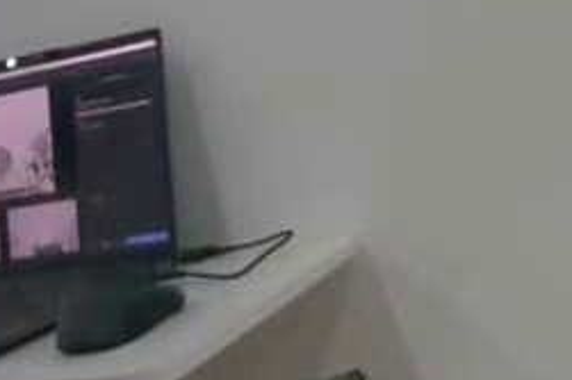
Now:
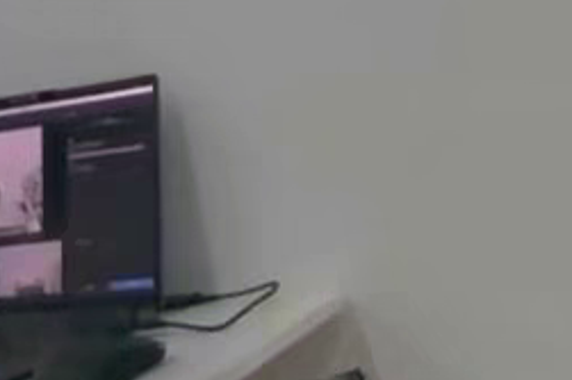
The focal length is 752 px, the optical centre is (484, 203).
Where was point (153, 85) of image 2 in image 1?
[157, 39]
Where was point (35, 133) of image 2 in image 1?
[41, 93]
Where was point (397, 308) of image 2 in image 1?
[411, 251]
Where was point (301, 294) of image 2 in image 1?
[315, 240]
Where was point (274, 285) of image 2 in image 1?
[288, 233]
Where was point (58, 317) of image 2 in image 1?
[77, 273]
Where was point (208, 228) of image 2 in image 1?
[219, 181]
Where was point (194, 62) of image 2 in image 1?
[196, 14]
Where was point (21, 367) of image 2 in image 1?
[45, 319]
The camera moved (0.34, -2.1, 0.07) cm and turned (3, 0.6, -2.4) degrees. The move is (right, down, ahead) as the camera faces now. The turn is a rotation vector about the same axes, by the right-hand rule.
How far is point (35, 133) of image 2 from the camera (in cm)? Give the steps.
In image 1: (41, 93)
Lens distortion: small
Corrected for the turn = (41, 93) rotated by (-3, -0.6, 2.4) degrees = (38, 114)
Parallax in y = 114 - 133 = -19 px
Pixels from centre = 114 - 203 = -89 px
Depth = (focal length · move down - pixels from centre · move ahead) / parallax = (752 · (-2.1) - (-89) · 0.07) / (-19) = (-1579.2 - (-6.23)) / (-19) = -1572.97 / (-19) = 82.8 cm
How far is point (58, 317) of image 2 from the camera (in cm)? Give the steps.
In image 1: (77, 273)
Lens distortion: small
Corrected for the turn = (77, 273) rotated by (-3, -0.6, 2.4) degrees = (61, 296)
Parallax in y = 296 - 317 = -21 px
Pixels from centre = 296 - 203 = 93 px
Depth = (focal length · move down - pixels from centre · move ahead) / parallax = (752 · (-2.1) - 93 · 0.07) / (-21) = (-1579.2 - 6.51) / (-21) = -1585.71 / (-21) = 75.5 cm
